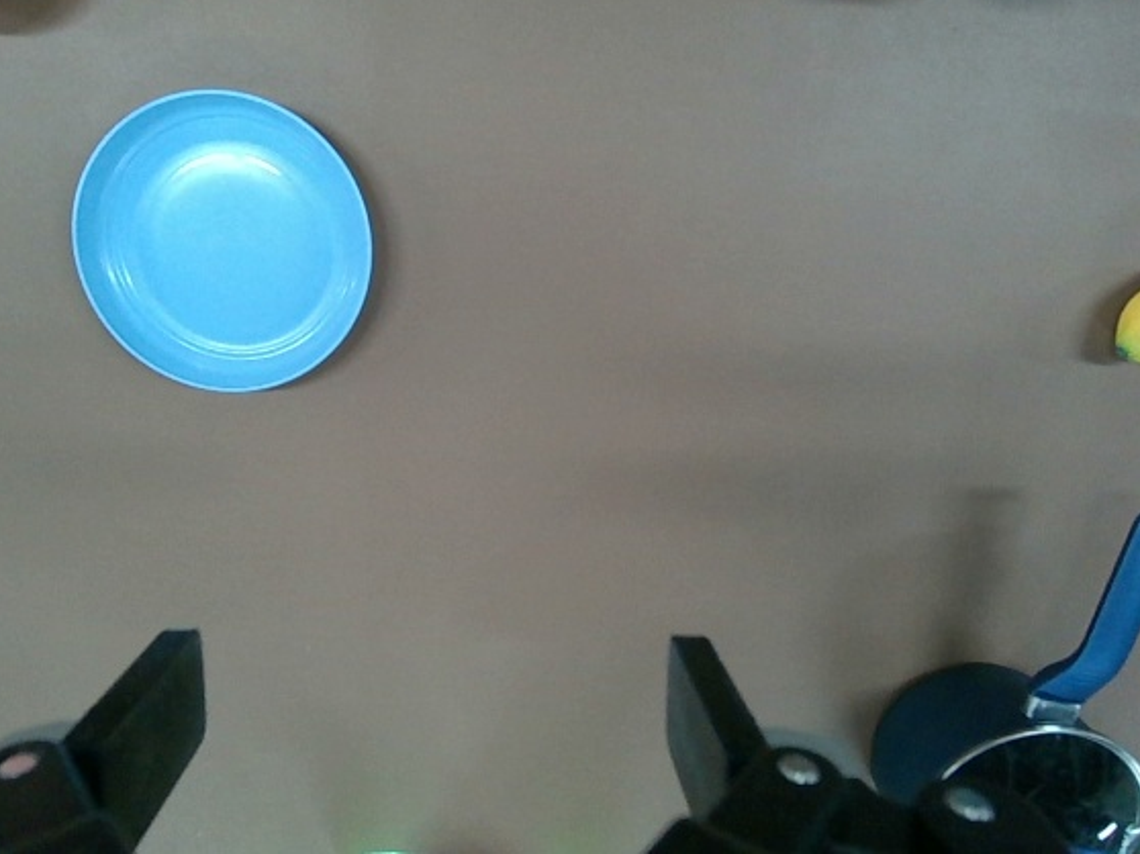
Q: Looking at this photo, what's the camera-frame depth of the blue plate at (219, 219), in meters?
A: 0.532m
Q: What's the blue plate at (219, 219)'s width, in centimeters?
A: 19.6cm
